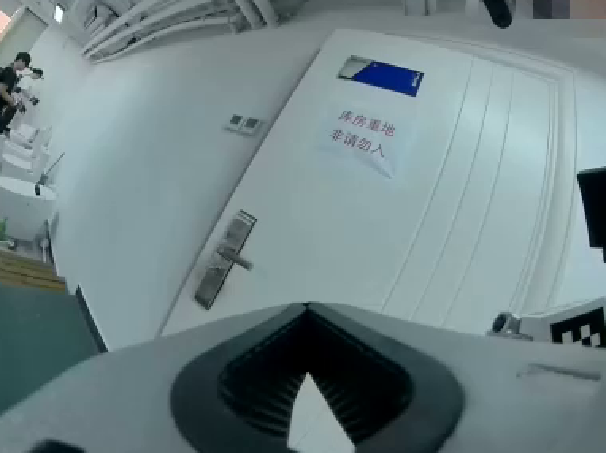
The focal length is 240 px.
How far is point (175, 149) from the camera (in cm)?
124.0
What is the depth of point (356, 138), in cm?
74.2
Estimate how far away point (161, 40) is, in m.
2.161
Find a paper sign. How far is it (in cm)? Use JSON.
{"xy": [368, 138], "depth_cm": 72.9}
